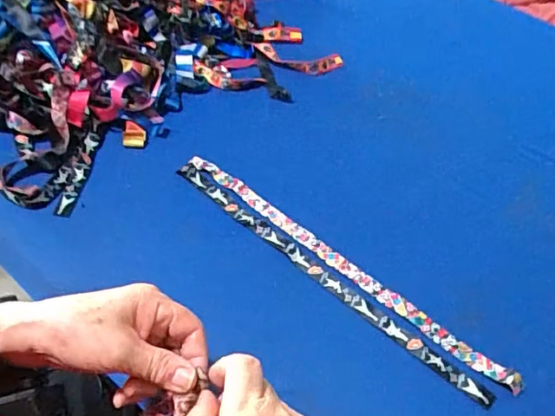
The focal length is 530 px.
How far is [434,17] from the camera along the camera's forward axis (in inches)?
40.83

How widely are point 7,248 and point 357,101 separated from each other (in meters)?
0.528

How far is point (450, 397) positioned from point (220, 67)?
1.826 feet

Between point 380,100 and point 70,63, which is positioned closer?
point 70,63

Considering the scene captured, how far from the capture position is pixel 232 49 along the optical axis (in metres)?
0.848

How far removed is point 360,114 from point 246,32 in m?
0.236

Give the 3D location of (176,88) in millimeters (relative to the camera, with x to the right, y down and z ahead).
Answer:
(-144, -170, 769)

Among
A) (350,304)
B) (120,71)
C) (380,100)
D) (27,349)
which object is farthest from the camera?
(380,100)

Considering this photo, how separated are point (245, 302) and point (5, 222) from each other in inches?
11.16

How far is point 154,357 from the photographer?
0.389 m

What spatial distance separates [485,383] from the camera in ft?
1.672

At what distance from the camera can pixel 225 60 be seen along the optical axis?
820 millimetres

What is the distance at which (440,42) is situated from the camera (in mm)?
1009

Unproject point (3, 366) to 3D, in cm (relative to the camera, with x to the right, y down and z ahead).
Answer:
(-20.4, 11.8, 39.6)

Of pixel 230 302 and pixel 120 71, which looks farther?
pixel 120 71

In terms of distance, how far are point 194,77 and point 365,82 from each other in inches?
11.14

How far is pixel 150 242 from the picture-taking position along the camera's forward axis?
59.9 cm

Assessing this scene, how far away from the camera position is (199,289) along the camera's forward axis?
58.0 centimetres

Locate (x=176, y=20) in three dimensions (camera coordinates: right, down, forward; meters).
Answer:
(-0.149, -0.278, 0.800)

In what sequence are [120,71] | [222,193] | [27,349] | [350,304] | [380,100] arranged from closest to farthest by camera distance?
[27,349] < [350,304] < [222,193] < [120,71] < [380,100]

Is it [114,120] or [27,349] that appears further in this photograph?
[114,120]

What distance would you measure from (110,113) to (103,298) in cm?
36.3

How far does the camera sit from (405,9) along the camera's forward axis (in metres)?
1.061
